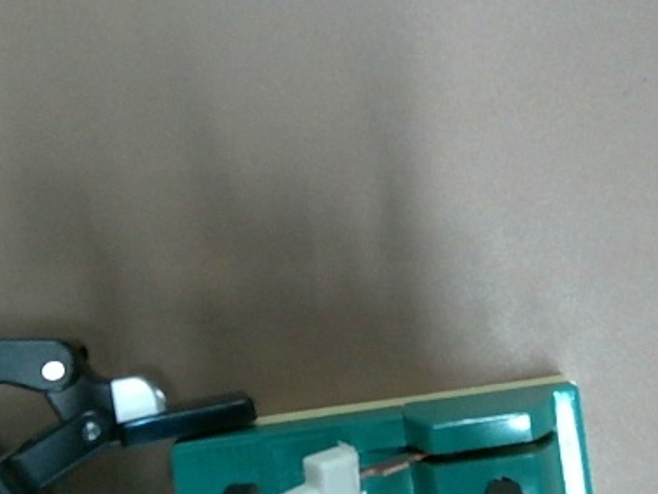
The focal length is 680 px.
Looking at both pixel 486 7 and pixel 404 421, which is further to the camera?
pixel 486 7

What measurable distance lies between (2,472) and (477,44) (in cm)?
18.5

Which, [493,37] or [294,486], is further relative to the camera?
[493,37]

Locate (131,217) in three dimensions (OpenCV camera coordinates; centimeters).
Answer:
(-6.3, -0.9, 22.8)

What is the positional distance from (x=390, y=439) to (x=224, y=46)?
0.136m

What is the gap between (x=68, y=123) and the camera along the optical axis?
23.3cm

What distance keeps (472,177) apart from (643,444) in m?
0.103

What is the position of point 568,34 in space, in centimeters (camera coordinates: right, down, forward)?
(7.9, -7.0, 21.7)

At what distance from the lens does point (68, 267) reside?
22.9 cm

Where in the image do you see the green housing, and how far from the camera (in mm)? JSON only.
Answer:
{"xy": [465, 482], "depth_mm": 167}

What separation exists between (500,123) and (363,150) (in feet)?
0.149

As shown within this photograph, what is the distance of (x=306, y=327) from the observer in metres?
0.219

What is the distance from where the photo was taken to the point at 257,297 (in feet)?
0.727

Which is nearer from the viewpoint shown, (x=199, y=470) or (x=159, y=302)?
(x=199, y=470)

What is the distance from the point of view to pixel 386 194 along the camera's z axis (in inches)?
8.65

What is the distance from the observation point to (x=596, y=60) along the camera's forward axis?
0.216m

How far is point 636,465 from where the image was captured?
20.4cm

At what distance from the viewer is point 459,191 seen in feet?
0.713
